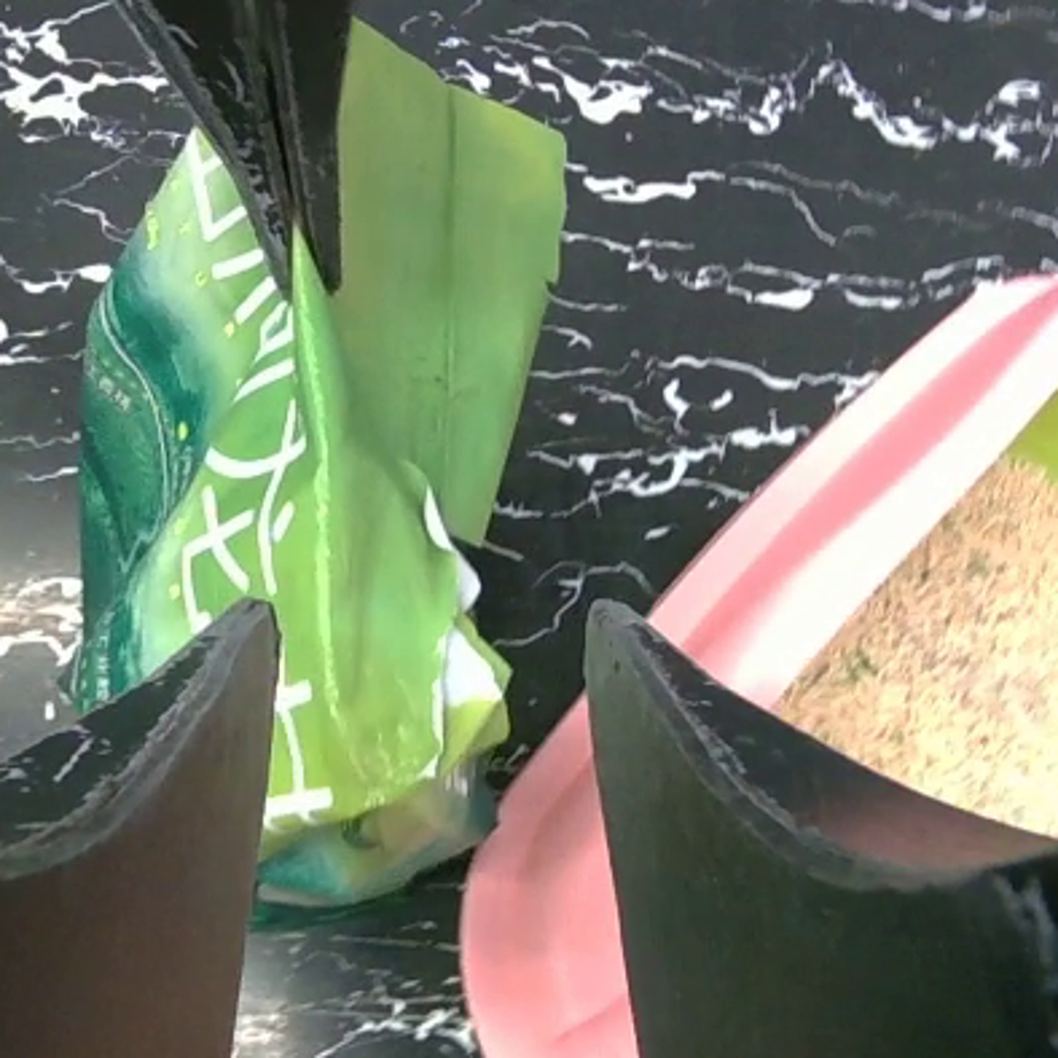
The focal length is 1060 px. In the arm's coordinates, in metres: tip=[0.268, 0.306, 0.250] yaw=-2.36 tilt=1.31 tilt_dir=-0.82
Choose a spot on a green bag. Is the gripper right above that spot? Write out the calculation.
Green bag: pixel (285, 452)
Spot straight below the gripper: (411, 700)
Gap right in the picture: about -0.024 m
Gap up in the picture: about 0.048 m
Picture right, in the arm's axes = (cos(yaw), sin(yaw)) = (cos(-2.36), sin(-2.36)) = (-0.710, -0.704)
Picture up, in the arm's axes = (-sin(yaw), cos(yaw)) = (0.704, -0.710)
Move = gap right * picture right + gap up * picture up = -0.024 * (-0.710, -0.704) + 0.048 * (0.704, -0.710) = (0.051, -0.017) m
Goal = tip + move = (0.268, 0.306) + (0.051, -0.017) = (0.319, 0.289) m
Length of the move = sqrt(0.051^2 + (-0.017)^2) = 0.054 m
Lined up (within 0.02 m)? 0.054 >= 0.02, so no
